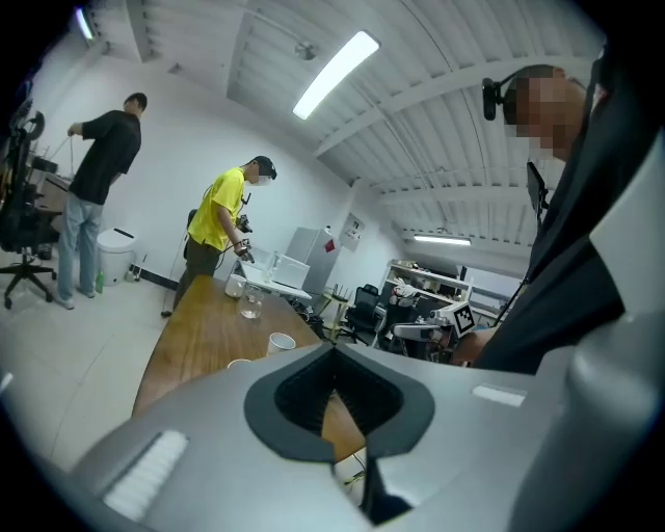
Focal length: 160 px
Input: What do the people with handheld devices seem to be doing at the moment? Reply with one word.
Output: Recording
Input: i need the depth for the spot at pixel (x=210, y=280)
Output: Roughly 775 mm.
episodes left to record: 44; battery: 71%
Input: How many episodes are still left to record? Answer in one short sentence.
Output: There are 44 episodes left to record.
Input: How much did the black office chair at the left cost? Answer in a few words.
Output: Can't tell from the photo.
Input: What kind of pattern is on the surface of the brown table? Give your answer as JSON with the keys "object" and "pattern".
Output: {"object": "table", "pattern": "wood grain"}
Input: Taking depth into account, what's the distance between the spot at pixel (x=333, y=358) and the white cup at (x=281, y=342)?
Output: Roughly 386 mm.
